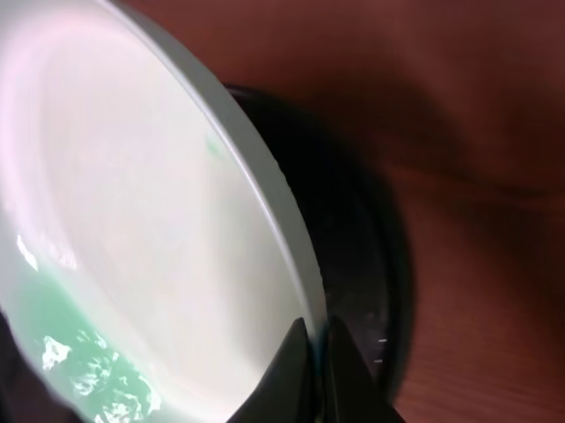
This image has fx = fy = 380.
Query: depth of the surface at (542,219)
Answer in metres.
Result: Looks like 0.286m.
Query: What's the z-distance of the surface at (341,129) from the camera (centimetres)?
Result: 33.1cm, roughly.
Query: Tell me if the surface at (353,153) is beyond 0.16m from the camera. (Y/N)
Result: Y.
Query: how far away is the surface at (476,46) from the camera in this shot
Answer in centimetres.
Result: Approximately 32.7cm.
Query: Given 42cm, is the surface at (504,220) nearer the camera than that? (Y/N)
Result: Y.
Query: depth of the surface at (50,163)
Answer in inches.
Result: Depth: 5.4in.
